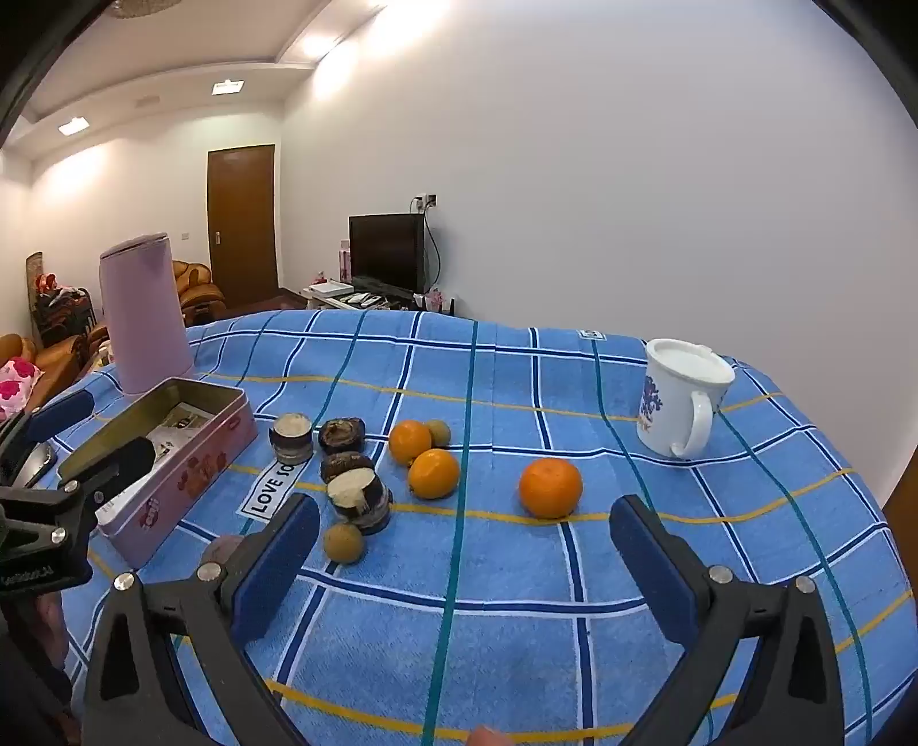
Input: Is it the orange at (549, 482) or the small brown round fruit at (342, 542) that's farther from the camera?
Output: orange
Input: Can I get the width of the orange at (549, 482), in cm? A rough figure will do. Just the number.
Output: 5
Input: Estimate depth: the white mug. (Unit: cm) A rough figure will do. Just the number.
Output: 27
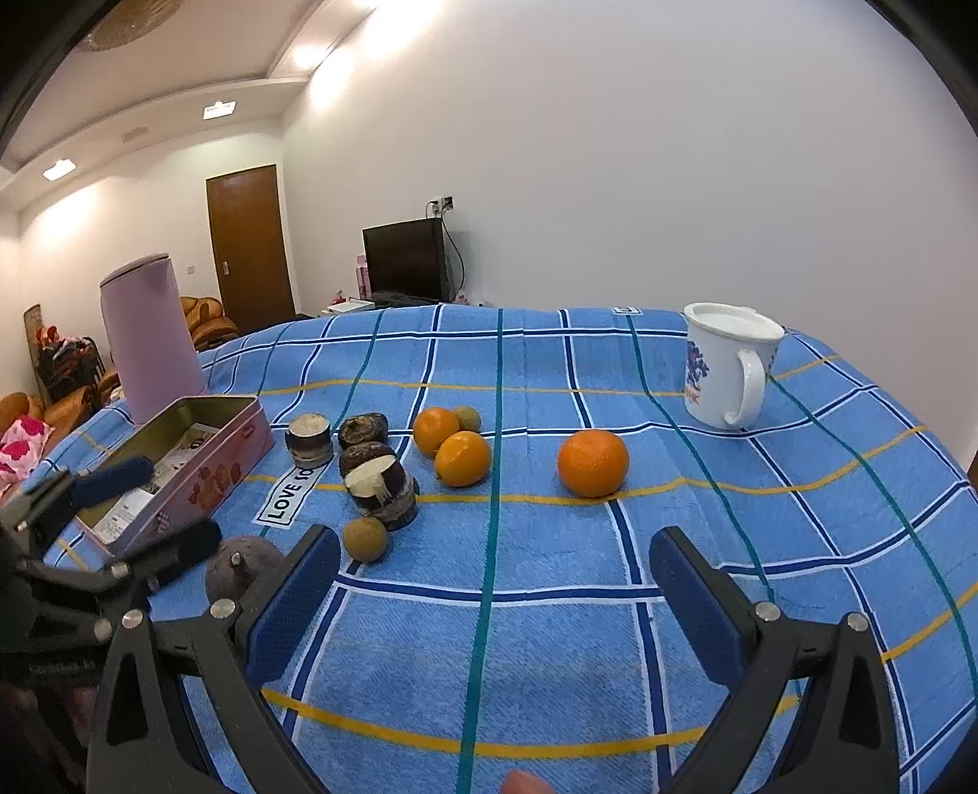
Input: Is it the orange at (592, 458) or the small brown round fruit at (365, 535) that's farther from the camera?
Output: orange
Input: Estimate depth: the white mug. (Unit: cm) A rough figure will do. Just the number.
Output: 25
